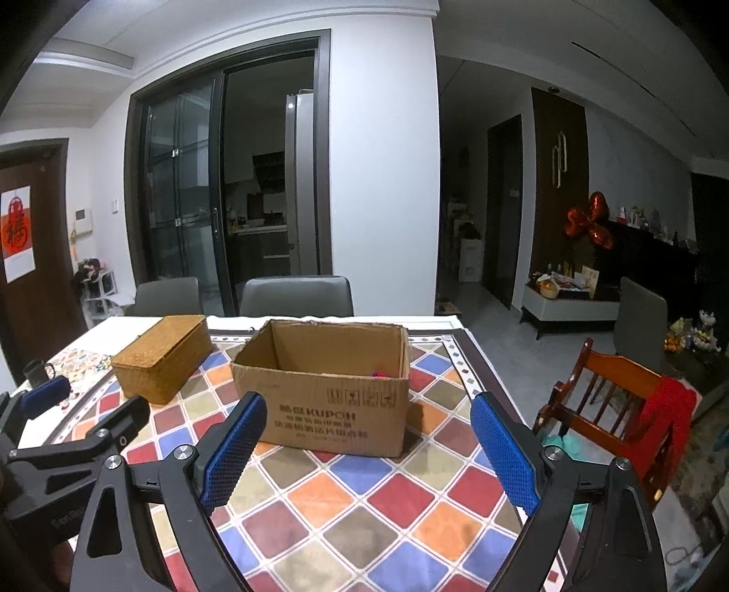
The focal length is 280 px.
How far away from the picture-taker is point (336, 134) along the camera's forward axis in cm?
126.6

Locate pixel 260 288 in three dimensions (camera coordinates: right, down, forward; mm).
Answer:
(-356, -84, 875)

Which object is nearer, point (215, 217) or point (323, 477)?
point (323, 477)

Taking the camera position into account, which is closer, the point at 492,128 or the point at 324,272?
the point at 324,272

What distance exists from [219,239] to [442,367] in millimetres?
1596

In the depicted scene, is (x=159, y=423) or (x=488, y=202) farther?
(x=488, y=202)

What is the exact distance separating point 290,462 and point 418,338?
458 millimetres

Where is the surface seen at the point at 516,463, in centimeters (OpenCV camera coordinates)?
(4.7, 4.8, 7.2)

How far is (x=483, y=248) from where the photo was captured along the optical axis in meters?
3.413

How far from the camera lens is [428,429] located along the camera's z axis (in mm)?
423

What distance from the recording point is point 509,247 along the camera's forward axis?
2.758 meters

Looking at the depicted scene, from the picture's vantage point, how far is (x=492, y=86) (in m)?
2.035

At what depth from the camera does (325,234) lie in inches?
58.57

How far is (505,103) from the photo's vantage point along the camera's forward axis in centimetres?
215.4

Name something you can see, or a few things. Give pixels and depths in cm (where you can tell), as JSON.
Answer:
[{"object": "woven wicker box", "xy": [162, 355], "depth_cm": 44.7}, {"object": "chequered table", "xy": [378, 501], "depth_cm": 30.2}, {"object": "open cardboard box", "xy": [337, 405], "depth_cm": 33.2}, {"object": "wooden chair", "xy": [622, 373]}]

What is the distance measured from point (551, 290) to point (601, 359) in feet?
5.840

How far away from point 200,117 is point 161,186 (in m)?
0.560

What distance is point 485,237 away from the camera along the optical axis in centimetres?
331.4
